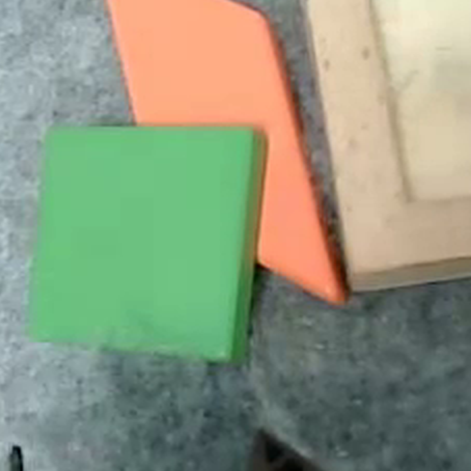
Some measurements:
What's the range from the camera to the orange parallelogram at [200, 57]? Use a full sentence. In this image, the depth of the orange parallelogram at [200, 57] is roughly 154 mm.
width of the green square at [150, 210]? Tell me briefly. For the green square at [150, 210], the width is 34 mm.
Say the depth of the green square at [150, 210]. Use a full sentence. The picture puts the green square at [150, 210] at a depth of 144 mm.
